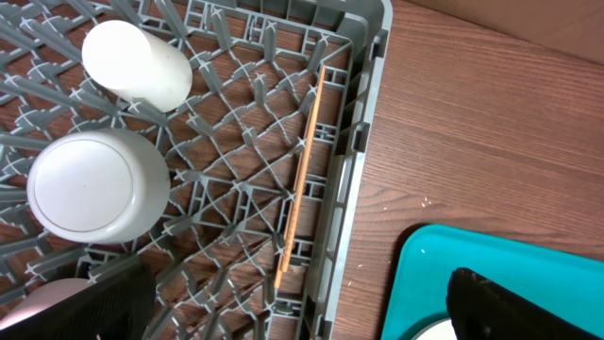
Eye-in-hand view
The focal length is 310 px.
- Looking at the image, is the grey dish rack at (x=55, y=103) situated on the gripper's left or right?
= left
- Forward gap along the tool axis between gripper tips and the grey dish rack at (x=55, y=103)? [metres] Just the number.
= 0.246
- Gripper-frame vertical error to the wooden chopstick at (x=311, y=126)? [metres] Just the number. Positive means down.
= 0.031
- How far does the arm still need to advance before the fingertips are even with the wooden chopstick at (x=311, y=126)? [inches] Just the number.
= 9.8
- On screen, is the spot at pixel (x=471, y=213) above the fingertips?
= Yes.
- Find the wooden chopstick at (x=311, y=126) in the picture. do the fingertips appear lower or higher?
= Lower.
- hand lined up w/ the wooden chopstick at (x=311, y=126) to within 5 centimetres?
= Yes.
